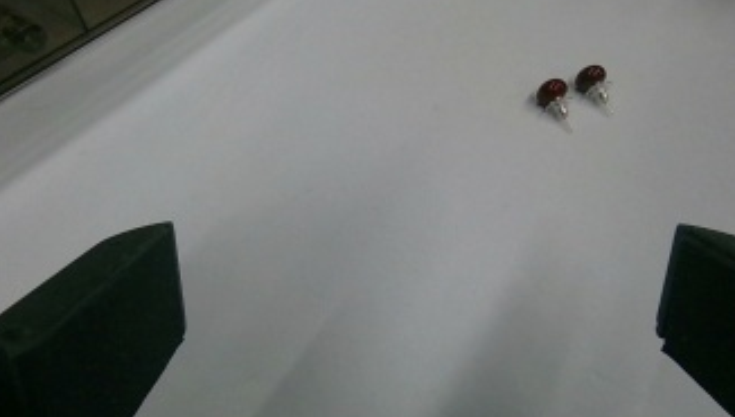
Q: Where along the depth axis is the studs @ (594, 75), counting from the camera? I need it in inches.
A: 7.3in.
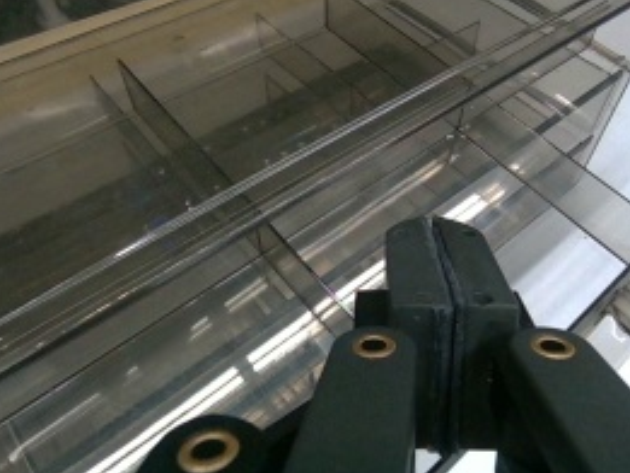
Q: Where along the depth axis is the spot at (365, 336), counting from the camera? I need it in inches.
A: 2.9in.
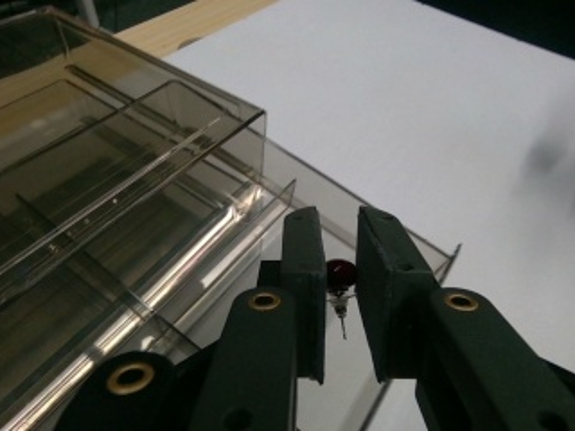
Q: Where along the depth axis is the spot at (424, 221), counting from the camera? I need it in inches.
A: 10.4in.
